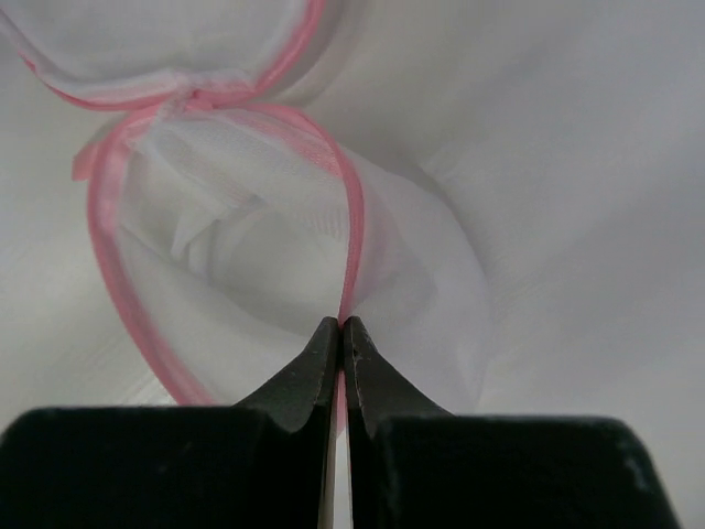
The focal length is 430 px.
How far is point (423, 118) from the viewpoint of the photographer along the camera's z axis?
8.10 inches

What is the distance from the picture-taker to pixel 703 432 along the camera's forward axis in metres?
0.28

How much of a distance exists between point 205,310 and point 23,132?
130 millimetres

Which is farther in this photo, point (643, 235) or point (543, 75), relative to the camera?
point (643, 235)

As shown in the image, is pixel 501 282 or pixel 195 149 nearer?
pixel 195 149

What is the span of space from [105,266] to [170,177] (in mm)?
71

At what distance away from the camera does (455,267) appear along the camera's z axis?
9.28 inches

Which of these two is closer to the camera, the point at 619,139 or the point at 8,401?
the point at 619,139

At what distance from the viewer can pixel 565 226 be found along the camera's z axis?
225 millimetres

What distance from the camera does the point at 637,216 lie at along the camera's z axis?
22.1 centimetres

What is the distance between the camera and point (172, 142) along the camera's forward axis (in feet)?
0.69

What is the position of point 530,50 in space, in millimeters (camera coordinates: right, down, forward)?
(80, -98, 191)

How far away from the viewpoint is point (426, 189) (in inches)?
8.65

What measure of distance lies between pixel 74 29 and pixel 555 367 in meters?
0.31

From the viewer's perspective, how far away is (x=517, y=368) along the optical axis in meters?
0.26

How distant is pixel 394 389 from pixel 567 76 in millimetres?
181

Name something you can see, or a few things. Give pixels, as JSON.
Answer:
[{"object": "mesh bowl", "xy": [266, 259]}]

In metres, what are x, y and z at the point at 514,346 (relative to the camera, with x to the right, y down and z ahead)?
(0.097, 0.047, 0.257)
